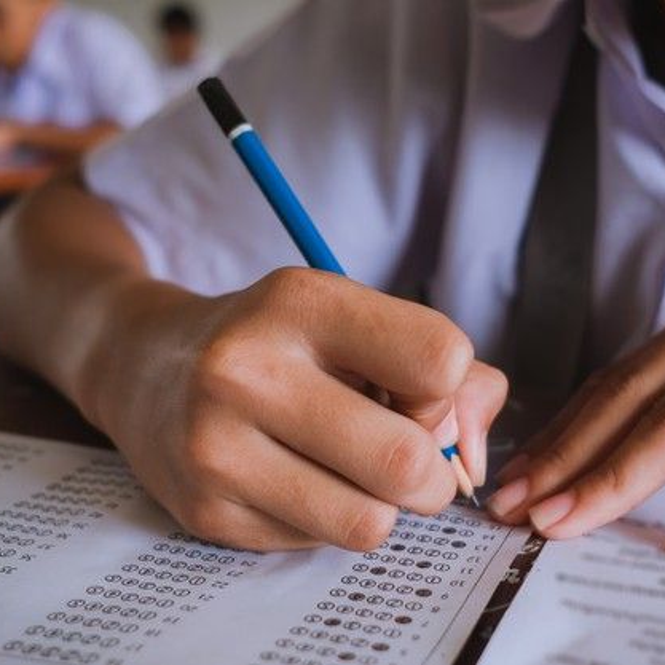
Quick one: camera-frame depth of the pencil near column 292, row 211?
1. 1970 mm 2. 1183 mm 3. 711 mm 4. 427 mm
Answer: 4.
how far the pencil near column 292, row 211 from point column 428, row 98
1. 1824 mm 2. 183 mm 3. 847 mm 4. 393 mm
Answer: 2.
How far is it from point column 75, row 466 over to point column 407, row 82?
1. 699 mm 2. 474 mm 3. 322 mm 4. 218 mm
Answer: 4.
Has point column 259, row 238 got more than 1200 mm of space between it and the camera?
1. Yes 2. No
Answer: 2.
